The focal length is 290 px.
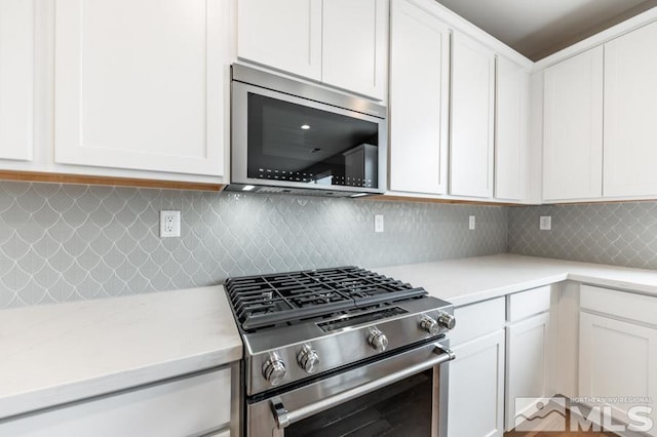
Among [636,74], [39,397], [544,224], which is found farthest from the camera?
[544,224]

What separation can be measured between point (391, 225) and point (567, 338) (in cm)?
128

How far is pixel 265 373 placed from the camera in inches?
30.5

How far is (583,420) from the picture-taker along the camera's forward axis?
180 cm

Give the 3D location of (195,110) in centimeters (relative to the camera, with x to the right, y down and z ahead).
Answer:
(-47, -39, 104)

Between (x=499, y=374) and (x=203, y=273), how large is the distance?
156 centimetres

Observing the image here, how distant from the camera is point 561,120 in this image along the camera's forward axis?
2.14 metres

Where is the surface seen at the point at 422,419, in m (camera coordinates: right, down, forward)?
(0.38, 0.80, 1.17)

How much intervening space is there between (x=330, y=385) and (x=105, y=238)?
105 centimetres

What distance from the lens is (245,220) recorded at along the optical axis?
4.83 ft

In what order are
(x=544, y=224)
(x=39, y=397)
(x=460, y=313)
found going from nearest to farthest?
(x=39, y=397)
(x=460, y=313)
(x=544, y=224)

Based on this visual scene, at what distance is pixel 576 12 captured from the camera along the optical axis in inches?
80.7

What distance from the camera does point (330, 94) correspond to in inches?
50.8

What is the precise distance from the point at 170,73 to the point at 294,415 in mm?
1146

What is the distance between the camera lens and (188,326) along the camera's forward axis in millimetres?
919

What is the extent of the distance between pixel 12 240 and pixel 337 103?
1335 mm

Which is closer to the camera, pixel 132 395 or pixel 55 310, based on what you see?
pixel 132 395

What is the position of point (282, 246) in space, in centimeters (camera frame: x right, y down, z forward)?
(-25, 15, 157)

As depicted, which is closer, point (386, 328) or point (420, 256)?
point (386, 328)

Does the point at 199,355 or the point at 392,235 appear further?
the point at 392,235

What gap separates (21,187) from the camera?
3.47ft

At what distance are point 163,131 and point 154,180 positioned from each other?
168mm

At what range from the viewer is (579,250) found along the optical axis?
2322mm
